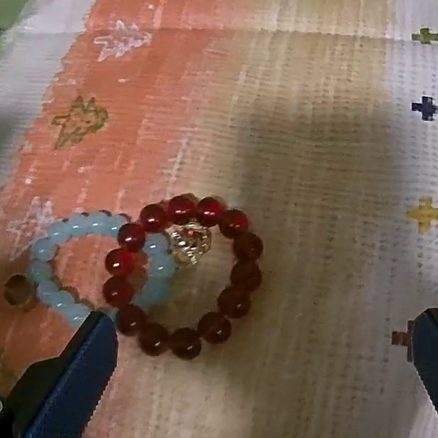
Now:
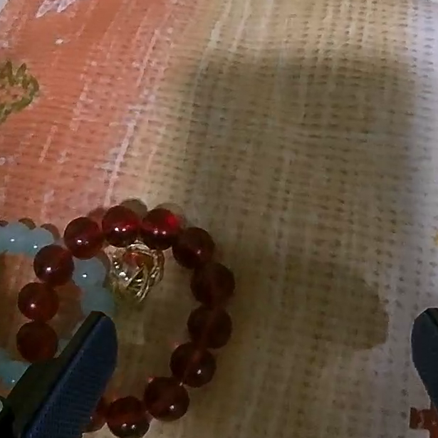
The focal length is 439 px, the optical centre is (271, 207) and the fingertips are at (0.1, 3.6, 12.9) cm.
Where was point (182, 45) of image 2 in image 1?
[218, 83]
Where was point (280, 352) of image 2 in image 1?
[296, 291]
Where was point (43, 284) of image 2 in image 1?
[124, 250]
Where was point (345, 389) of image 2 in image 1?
[344, 316]
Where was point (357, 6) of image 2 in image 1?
[348, 49]
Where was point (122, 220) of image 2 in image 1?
[181, 206]
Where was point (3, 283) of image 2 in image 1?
[86, 257]
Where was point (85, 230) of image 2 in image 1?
[154, 213]
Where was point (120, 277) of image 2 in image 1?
[180, 246]
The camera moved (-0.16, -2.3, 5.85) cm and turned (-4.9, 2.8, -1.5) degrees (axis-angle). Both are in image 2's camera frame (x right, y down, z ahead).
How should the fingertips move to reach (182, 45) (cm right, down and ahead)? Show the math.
In image 1: (218, 83)
Lens distortion: too large to triangulate
Depth by eye ≈ 16.9 cm
Right of the camera ≈ -3.6 cm
Down from the camera ≈ -6.6 cm
Offset = (right, down, depth) - fingertips = (-3.6, -6.6, 16.9) - (0.1, 3.6, 12.9) = (-3.7, -10.2, 4.0) cm
If I closed now, would that point be between the fingertips? no
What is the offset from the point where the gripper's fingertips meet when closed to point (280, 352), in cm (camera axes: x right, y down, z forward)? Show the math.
In image 1: (296, 291)
Lens distortion: small
Corrected for the turn = (296, 291) rotated by (4.9, -2.8, 1.5) degrees = (273, 253)
Parallax in y = 253 - 352 = -99 px
Pixels from centre = 253 - 207 = 46 px
Depth = (focal length · move down - pixels from centre · move ahead) / parallax = (439 · (-2.3) - 46 · 5.85) / (-99) = (-1009.7 - 269.1) / (-99) = -1278.8 / (-99) = 12.9 cm
Right of the camera = (x - centre x) · depth / focal length = (280 - 271) · 12.9 / 439 = 0.3 cm
Down from the camera = (y - centre y) · depth / focal length = (352 - 207) · 12.9 / 439 = 4.3 cm
Offset = (right, down, depth) - fingertips = (0.3, 4.3, 12.9) - (0.1, 3.6, 12.9) = (0.2, 0.7, 0.0) cm
If I closed now, would that point be between the fingertips? yes
